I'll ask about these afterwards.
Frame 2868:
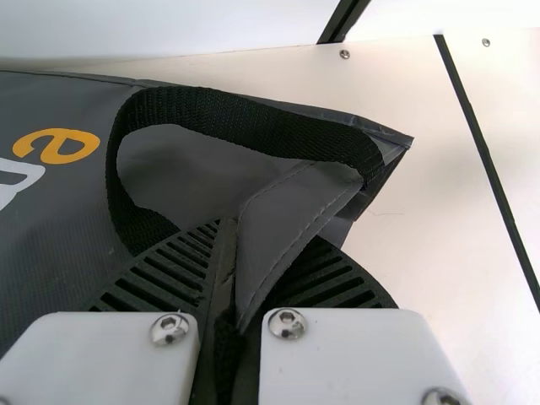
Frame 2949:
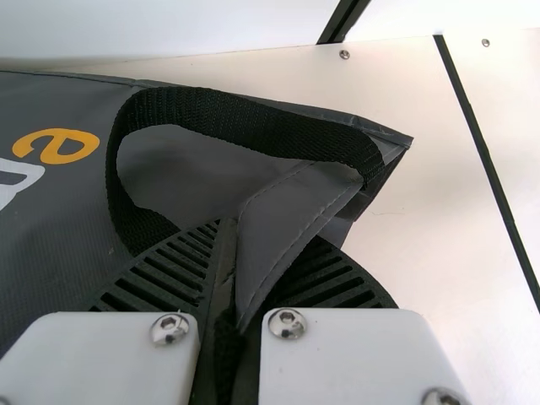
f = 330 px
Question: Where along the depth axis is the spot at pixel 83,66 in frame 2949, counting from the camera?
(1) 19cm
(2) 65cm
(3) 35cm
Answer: (3) 35cm

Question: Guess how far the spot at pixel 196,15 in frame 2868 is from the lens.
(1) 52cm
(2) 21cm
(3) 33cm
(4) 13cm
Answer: (3) 33cm

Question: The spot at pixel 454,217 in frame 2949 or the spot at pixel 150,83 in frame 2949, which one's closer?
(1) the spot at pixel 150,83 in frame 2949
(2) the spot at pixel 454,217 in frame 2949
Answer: (1) the spot at pixel 150,83 in frame 2949

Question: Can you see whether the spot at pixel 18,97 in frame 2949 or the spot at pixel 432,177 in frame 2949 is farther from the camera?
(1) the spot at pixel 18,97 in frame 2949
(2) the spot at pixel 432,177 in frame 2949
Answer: (2) the spot at pixel 432,177 in frame 2949

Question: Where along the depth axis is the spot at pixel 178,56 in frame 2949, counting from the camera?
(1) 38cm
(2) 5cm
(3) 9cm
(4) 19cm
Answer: (1) 38cm

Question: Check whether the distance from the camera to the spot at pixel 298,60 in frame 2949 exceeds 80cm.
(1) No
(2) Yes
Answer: (1) No

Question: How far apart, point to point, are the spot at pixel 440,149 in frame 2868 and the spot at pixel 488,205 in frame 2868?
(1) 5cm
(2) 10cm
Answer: (2) 10cm

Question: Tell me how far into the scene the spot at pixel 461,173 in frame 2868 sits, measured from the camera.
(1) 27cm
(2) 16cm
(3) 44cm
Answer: (3) 44cm

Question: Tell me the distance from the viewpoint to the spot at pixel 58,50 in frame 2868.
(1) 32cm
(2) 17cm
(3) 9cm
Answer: (1) 32cm

